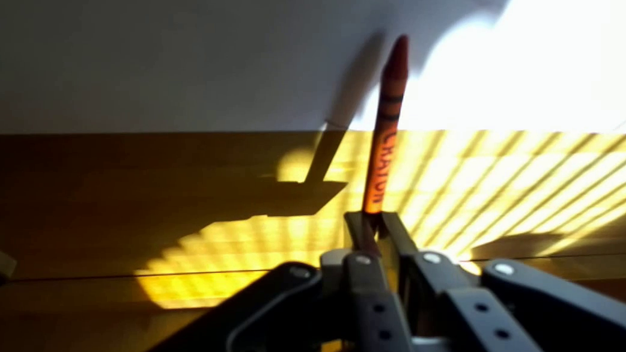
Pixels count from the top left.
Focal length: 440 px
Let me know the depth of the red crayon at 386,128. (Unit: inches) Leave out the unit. 5.5
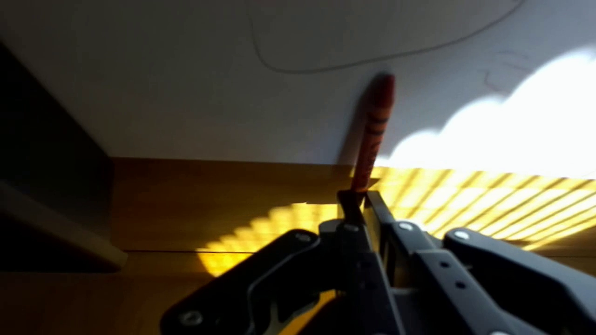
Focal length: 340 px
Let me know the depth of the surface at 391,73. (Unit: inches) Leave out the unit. 4.2
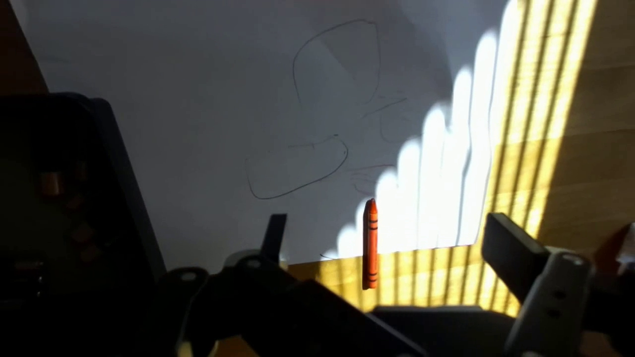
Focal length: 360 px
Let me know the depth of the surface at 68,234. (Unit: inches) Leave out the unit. 9.6
